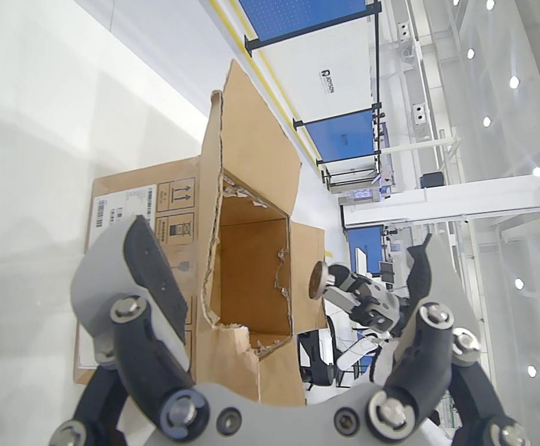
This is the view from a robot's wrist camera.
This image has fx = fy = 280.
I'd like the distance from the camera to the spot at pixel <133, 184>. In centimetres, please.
32.3 cm
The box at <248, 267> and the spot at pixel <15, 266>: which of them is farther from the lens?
the box at <248, 267>
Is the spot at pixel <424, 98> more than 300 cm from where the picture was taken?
yes
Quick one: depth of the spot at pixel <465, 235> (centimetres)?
608.9 cm
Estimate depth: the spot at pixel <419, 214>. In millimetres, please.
5413 mm
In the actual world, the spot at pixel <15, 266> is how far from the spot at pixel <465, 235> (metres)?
7.513 m
